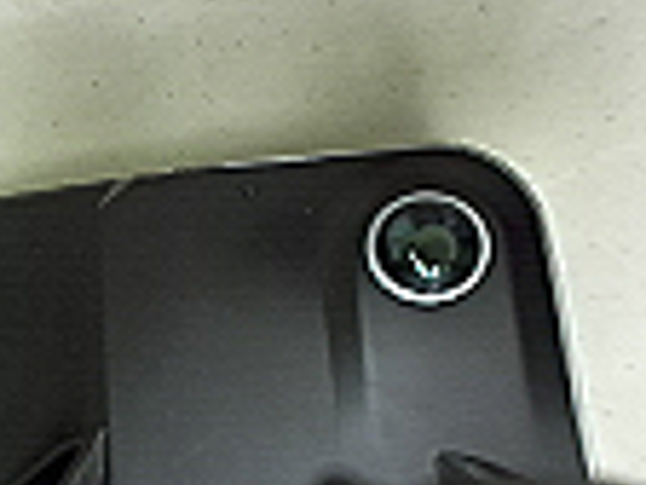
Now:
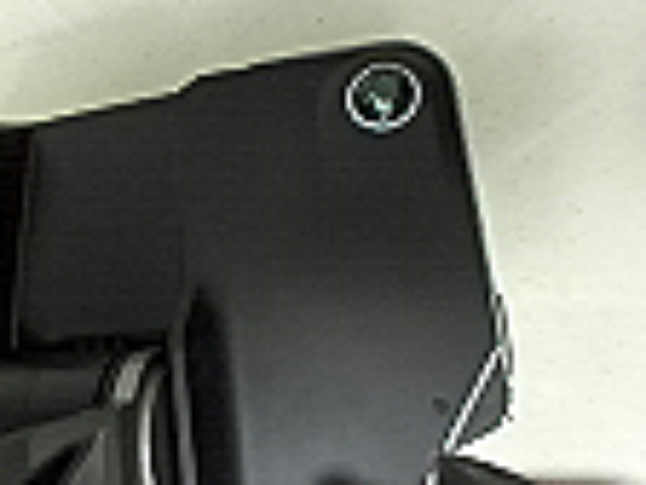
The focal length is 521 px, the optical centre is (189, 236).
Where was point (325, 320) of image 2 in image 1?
out of view
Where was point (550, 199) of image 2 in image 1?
[617, 298]
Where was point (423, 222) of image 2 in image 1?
[493, 455]
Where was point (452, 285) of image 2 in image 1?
out of view
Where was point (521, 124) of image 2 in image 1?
[582, 195]
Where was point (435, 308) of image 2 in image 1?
out of view
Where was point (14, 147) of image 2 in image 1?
out of view
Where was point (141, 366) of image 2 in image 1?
out of view
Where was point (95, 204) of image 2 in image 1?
out of view
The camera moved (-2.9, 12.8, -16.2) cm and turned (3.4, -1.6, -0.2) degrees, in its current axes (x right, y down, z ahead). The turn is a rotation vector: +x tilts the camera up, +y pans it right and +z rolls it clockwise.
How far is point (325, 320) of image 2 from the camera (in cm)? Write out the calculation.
Same point in image 1: out of view, so can't triangulate
Depth ≈ 39.9 cm
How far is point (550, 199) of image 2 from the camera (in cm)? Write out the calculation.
Same point in image 1: (617, 298)
Lens distortion: small
With the camera's turn undone = (617, 298) rotated by (-3.4, 1.6, 0.2) degrees = (646, 333)
Disparity in y = 333 − 199 = 134 px
Pixels from centre = 333 − 236 = 97 px
Depth = (focal length × move down − pixels from centre × move ahead) / disparity = (521 × 12.8 − 97 × (-16.2)) / 134 = (6668.8 − (-1571.4)) / 134 = 8240.2 / 134 = 61.5 cm
